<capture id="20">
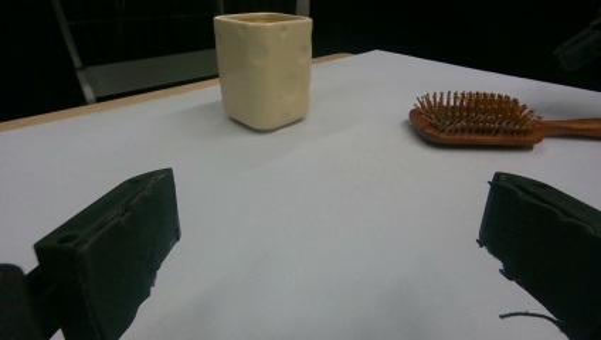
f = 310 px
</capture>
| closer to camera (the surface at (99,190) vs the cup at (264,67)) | the surface at (99,190) |
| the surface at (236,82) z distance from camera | 12.6in |
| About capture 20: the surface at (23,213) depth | 8.6in |
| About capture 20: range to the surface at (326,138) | 13.0in |
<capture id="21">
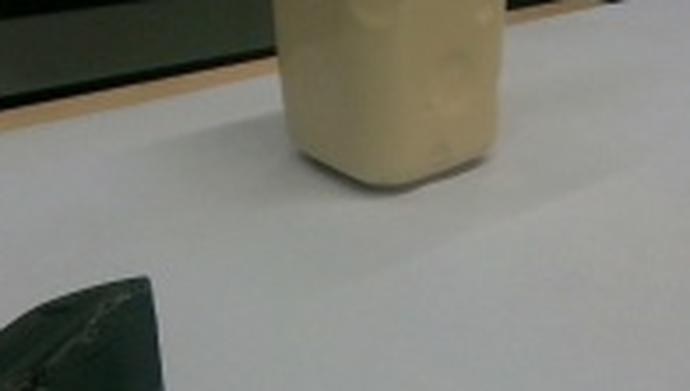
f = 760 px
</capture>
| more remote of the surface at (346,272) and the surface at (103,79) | the surface at (103,79) |
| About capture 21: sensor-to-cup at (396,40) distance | 12.3in |
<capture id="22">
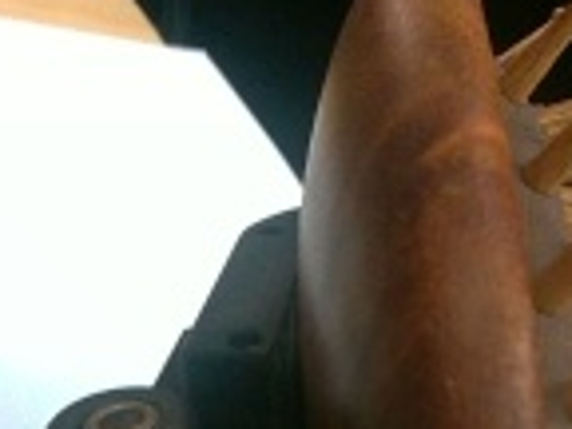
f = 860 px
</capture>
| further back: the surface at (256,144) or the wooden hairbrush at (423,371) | the surface at (256,144) |
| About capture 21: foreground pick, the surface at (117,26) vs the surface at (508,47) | the surface at (508,47) |
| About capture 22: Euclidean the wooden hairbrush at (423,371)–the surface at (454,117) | 0.9in |
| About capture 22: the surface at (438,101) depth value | 2.8in |
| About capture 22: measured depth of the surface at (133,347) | 13.9in |
